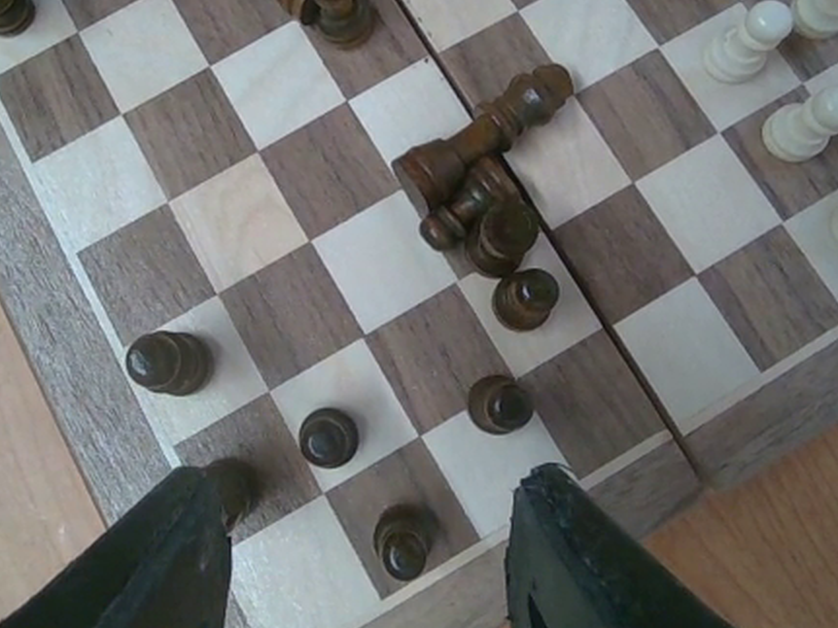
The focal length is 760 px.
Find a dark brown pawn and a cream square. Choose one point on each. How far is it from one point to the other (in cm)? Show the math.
Dark brown pawn: pixel (327, 432), depth ≈ 18.0 cm
Cream square: pixel (236, 218), depth ≈ 21.7 cm
Difference across the image ≈ 5.8 cm
Depth difference = 21.7 - 18.0 = 3.7 cm
Total distance = √(difference across the image² + depth difference²) = √(5.8² + 3.7²) = 6.9 cm
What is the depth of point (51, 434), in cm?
23.1
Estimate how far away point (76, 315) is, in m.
0.214
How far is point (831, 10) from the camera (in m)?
0.212
